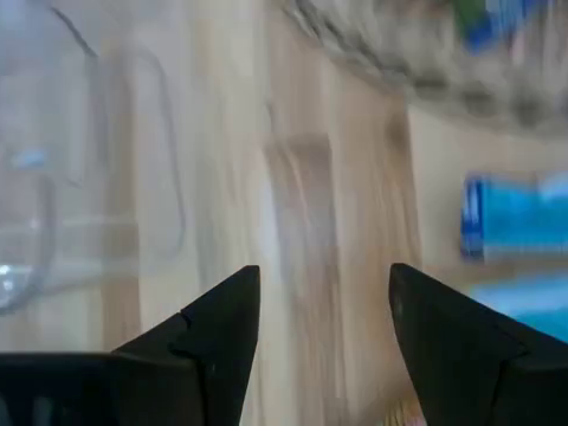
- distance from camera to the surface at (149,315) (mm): 247
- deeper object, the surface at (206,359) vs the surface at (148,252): surface at (148,252)
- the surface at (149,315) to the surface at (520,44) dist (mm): 259
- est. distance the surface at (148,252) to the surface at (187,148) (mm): 72
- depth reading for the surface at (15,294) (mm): 280
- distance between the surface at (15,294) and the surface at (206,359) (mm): 288
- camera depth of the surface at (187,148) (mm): 245
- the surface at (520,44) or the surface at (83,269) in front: surface at (520,44)
